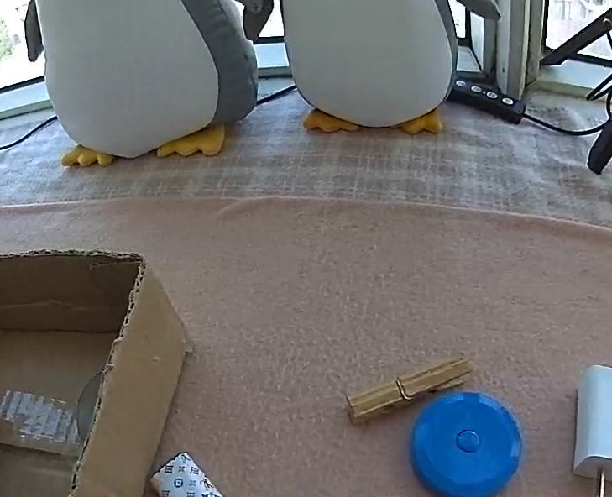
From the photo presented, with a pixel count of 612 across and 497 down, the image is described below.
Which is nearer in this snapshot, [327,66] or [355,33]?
[355,33]

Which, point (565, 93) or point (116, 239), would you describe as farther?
point (565, 93)

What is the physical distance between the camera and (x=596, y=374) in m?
0.206

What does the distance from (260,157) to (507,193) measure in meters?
0.177

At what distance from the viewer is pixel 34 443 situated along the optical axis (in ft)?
0.759

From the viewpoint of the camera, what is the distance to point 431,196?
33.2 centimetres

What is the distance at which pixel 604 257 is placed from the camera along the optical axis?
281mm

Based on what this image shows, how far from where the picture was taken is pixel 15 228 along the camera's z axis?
377 millimetres

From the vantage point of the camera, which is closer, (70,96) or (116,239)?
(116,239)

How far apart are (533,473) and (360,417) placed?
0.084 m

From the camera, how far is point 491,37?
39.1 cm

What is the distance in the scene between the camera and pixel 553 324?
25.2cm

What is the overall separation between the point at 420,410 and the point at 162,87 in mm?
289

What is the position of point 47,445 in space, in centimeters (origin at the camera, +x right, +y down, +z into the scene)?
(-13.4, 9.7, 22.9)

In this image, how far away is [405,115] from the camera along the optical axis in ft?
1.221

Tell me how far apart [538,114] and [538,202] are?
117 millimetres

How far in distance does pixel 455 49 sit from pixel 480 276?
0.584ft

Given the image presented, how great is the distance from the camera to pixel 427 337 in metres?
0.255

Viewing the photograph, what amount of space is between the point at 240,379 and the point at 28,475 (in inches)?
4.87

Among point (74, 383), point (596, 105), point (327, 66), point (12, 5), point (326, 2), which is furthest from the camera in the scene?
point (12, 5)

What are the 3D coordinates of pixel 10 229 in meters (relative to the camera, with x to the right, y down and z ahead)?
(-0.238, -0.027, 0.378)

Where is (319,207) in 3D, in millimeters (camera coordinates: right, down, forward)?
(9, -26, 331)

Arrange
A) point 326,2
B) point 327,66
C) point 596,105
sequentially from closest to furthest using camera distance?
point 326,2 → point 327,66 → point 596,105
